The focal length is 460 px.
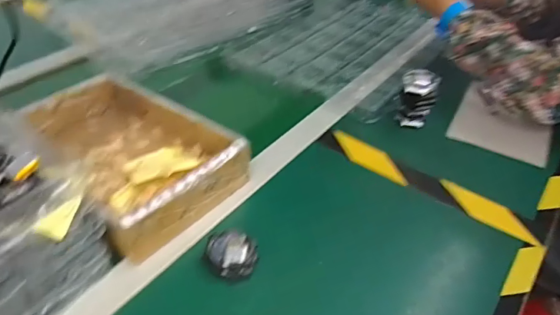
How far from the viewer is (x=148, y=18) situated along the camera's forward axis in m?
0.916

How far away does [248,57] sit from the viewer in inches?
32.22

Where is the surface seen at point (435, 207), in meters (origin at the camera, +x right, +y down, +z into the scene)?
(0.188, 0.060, 0.566)

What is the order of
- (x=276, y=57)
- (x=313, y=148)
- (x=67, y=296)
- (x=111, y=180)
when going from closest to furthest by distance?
(x=67, y=296)
(x=111, y=180)
(x=313, y=148)
(x=276, y=57)

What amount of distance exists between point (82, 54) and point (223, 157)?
412 millimetres

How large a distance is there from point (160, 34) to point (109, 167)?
382 millimetres

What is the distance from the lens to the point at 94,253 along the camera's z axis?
0.435 m

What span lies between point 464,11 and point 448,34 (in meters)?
0.041

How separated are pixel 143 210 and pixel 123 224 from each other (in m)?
0.023

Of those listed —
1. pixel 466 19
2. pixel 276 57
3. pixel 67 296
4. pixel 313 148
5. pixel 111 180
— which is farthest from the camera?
pixel 276 57

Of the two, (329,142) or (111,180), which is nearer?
(111,180)

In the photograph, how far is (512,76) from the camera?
0.654m

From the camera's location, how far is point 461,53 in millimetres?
707

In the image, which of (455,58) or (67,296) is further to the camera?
(455,58)

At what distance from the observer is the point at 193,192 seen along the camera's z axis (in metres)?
0.488

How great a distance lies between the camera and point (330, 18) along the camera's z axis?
94.8 cm

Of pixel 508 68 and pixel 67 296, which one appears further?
pixel 508 68

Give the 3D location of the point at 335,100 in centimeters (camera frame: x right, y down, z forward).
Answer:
(8.7, -9.0, 72.7)

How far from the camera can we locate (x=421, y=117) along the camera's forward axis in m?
0.670

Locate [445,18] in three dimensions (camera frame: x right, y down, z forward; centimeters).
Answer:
(26.1, -21.9, 73.5)

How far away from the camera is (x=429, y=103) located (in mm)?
642

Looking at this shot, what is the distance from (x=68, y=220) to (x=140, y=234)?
86 millimetres

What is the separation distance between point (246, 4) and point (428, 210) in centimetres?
59.4
